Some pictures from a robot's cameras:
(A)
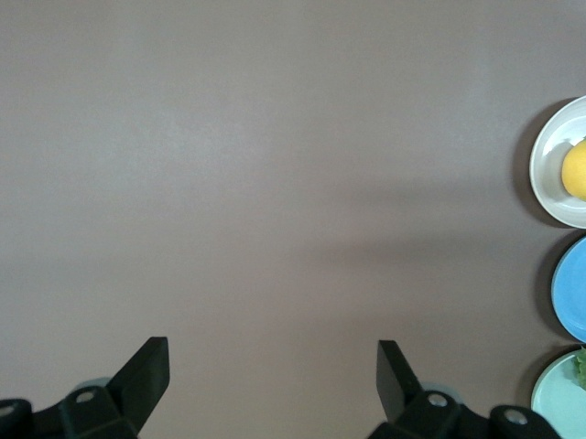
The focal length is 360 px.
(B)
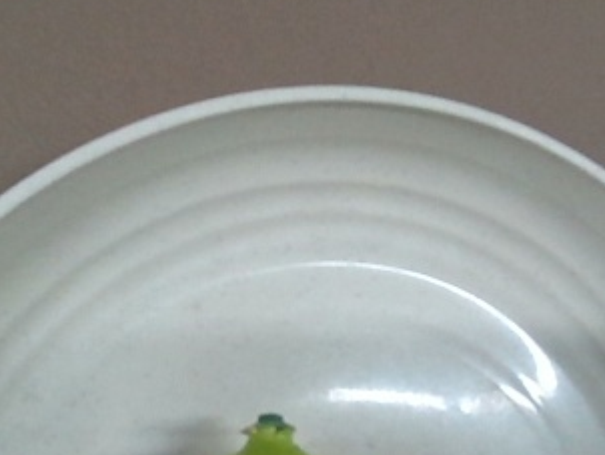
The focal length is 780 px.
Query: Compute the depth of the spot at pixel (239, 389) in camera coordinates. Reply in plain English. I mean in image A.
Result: 59.9 cm or so.
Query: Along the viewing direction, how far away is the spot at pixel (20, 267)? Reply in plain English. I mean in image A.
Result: The camera is 56.6 cm from the spot at pixel (20, 267).
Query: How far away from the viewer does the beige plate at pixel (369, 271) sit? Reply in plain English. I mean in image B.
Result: Close to 15.6 cm.
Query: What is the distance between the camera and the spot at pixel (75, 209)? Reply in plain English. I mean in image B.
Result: The depth is 13.6 cm.
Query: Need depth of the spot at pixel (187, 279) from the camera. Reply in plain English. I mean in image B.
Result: 14.7 cm.
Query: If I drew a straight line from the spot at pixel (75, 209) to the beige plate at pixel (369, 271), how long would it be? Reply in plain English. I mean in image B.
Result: Around 5.7 cm, point to point.
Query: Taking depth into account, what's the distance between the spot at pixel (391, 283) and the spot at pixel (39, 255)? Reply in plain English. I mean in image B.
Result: Around 6.7 cm, point to point.
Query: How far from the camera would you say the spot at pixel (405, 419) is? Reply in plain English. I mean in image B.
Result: About 15.5 cm.
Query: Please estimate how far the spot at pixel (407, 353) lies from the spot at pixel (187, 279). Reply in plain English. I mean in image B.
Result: Looks like 4.7 cm.
